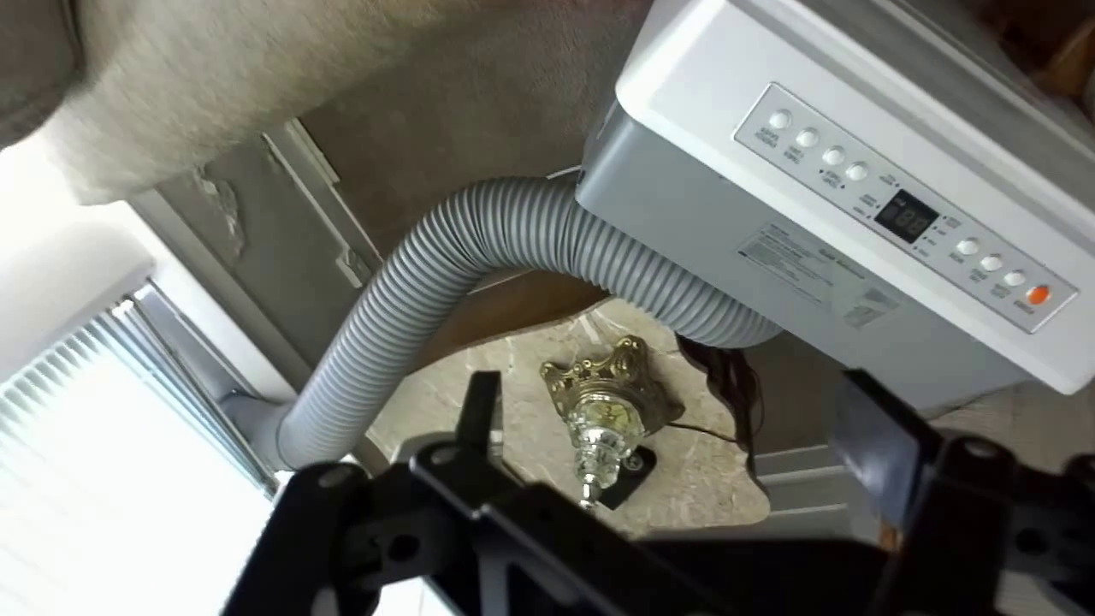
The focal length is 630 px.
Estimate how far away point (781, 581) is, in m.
0.087
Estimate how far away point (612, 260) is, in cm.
79.6
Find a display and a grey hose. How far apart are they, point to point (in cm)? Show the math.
Display: at (907, 216), depth ≈ 48.7 cm
Grey hose: at (511, 223), depth ≈ 82.6 cm
Offset across the image ≈ 33.1 cm
Depth offset = 82.6 − 48.7 = 33.9 cm
Distance = √(offset across the image² + depth offset²) = √(33.1² + 33.9²) = 47.4 cm
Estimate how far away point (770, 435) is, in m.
1.650
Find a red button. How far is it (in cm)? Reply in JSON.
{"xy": [1039, 293], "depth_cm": 50.5}
